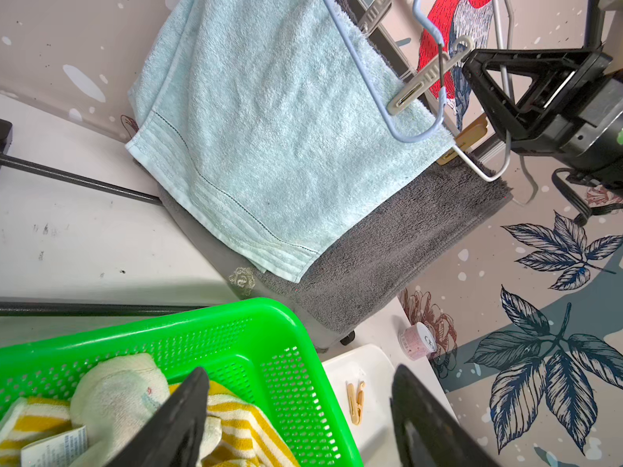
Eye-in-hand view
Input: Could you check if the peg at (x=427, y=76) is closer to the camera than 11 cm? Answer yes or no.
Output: No
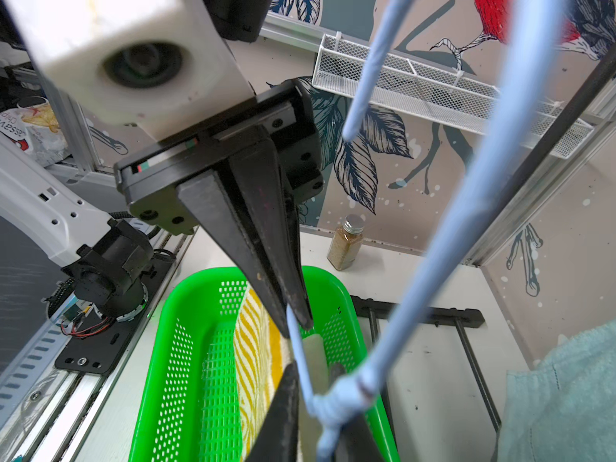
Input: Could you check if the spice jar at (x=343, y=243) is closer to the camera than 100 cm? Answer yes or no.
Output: Yes
